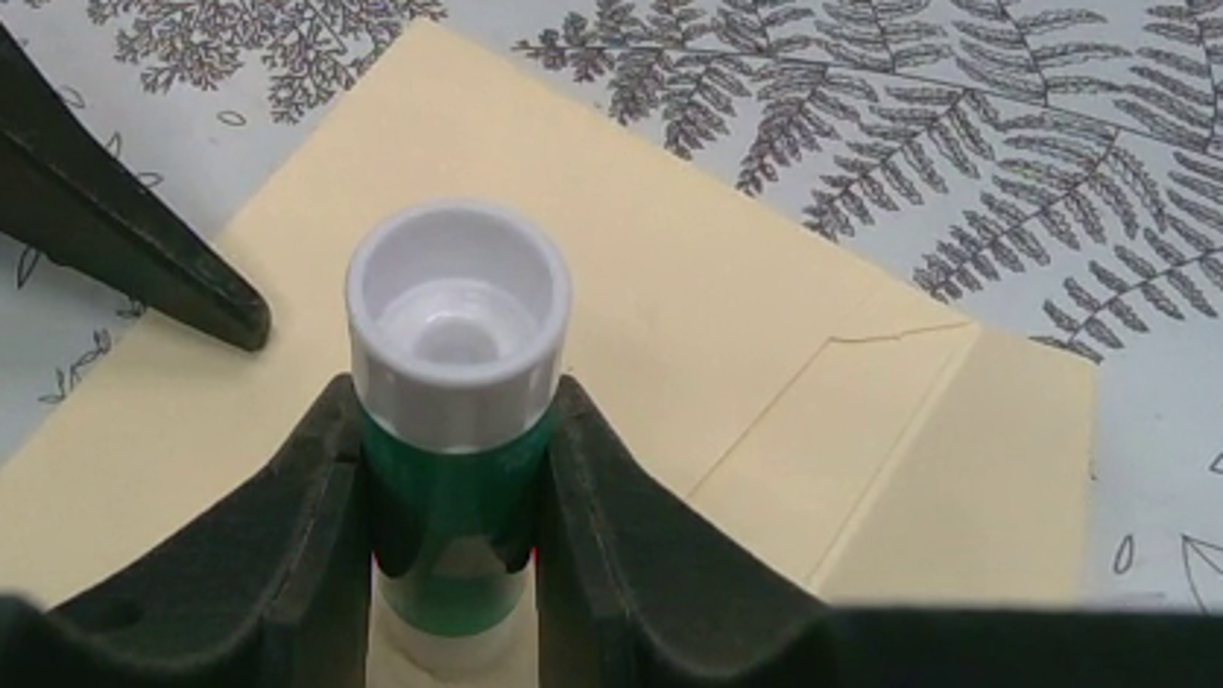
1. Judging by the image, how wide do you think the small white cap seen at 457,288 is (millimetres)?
18 millimeters
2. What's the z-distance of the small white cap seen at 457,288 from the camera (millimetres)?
102 millimeters
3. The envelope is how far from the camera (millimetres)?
166 millimeters
